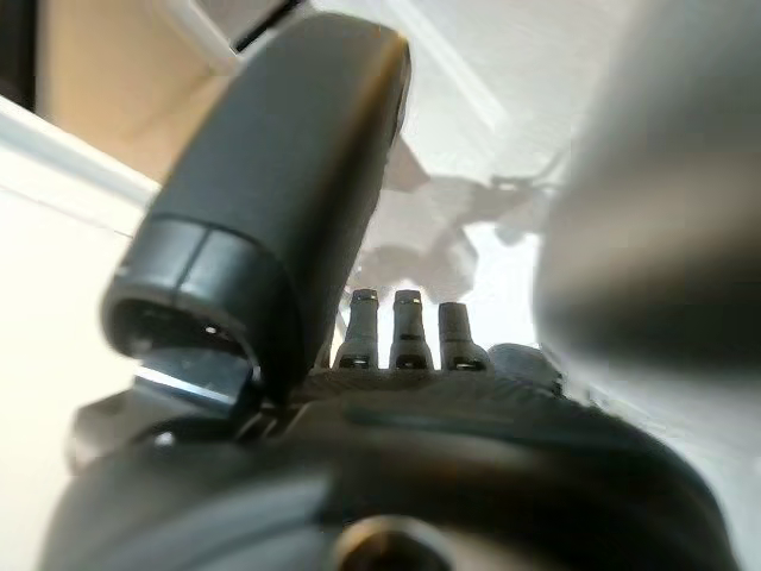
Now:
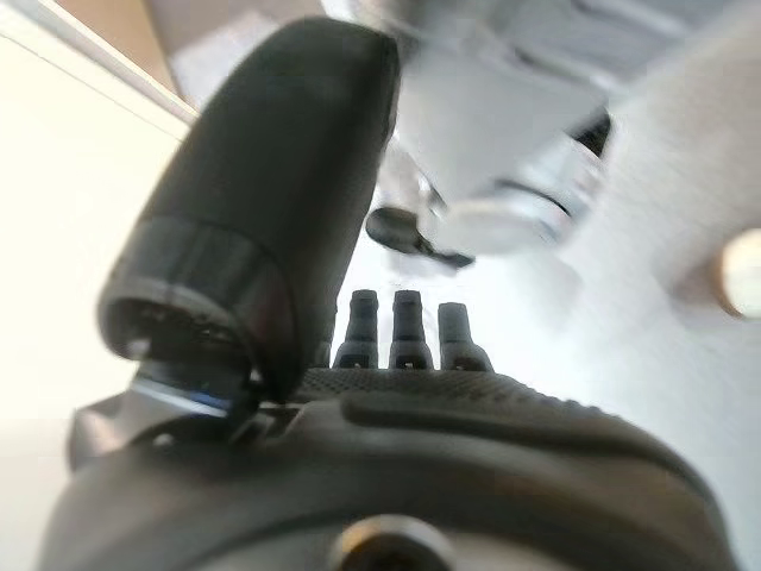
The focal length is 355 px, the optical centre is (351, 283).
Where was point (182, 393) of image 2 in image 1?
moved
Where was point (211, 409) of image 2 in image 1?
moved
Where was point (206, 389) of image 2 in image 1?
moved
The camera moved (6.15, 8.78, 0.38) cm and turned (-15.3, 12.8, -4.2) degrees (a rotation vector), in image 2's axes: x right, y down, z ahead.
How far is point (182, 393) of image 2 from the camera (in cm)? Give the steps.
Match in image 1: it moved, so can't triangulate
Depth by eye ≈ 5.8 cm
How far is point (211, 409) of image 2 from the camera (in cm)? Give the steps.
Match in image 1: it moved, so can't triangulate
Depth by eye ≈ 5.9 cm
